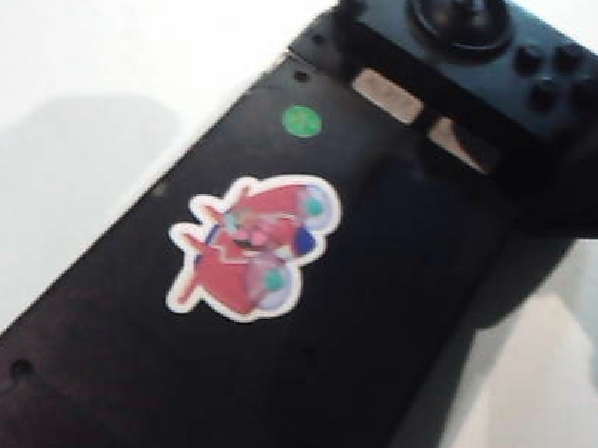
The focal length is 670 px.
From the viewpoint of this photo, the cartoon sticker at (250, 244) is 16.0 centimetres away.
From the viewpoint of this photo, the remote control at (253, 295) is 15.3 centimetres away.
From the viewpoint of this photo, the surface at (517, 392) is 19.4 centimetres away.
From the viewpoint of this photo, the surface at (526, 172) is 18.5 centimetres away.
From the viewpoint of this photo, the surface at (100, 319) is 14.3 centimetres away.
From the viewpoint of this photo, the surface at (156, 119) is 20.5 centimetres away.
